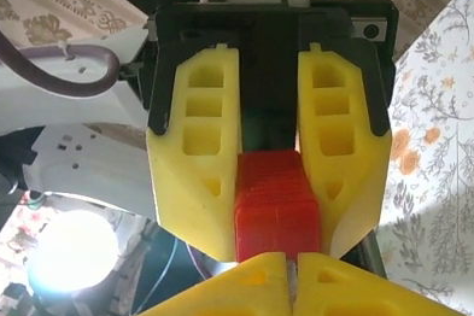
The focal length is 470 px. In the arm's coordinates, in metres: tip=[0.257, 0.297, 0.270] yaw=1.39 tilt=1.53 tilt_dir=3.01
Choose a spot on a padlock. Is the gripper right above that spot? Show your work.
Padlock: at (278, 208)
Spot straight below the gripper: below the image
Error right in the image ≈ -0.002 m
Error up in the image ≈ 0.021 m
Image right, in the arm's axes = (cos(yaw), sin(yaw)) = (cos(1.39), sin(1.39)) = (0.180, 0.984)
Image up, in the arm's axes = (-sin(yaw), cos(yaw)) = (-0.984, 0.180)
Move = error right · image right + error up · image up = -0.002 · (0.180, 0.984) + 0.021 · (-0.984, 0.180) = (-0.021, 0.002) m
New position = tip + move = (0.257, 0.297) + (-0.021, 0.002) = (0.236, 0.299) m
Length of the move = √((-0.021)² + 0.002²) = 0.021 m
Lined up (within 0.02 m)? 0.021 ≥ 0.02, so no
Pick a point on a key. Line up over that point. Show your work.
Key: at (292, 282)
Spot straight below the gripper: below the image
Error right in the image ≈ 0.009 m
Error up in the image ≈ -0.011 m (as if seen from straight overhead; perspective puts the point's pixel above the landing spot)
Image right, in the arm's axes = (cos(yaw), sin(yaw)) = (cos(1.39), sin(1.39)) = (0.180, 0.984)
Image up, in the arm's axes = (-sin(yaw), cos(yaw)) = (-0.984, 0.180)
Move = error right · image right + error up · image up = 0.009 · (0.180, 0.984) + (-0.011) · (-0.984, 0.180) = (0.012, 0.007) m
New position = tip + move = (0.257, 0.297) + (0.012, 0.007) = (0.269, 0.304) m
Length of the move = √(0.012² + 0.007²) = 0.014 m
Lined up before moving (within 0.02 m)? 0.014 < 0.02, so yes
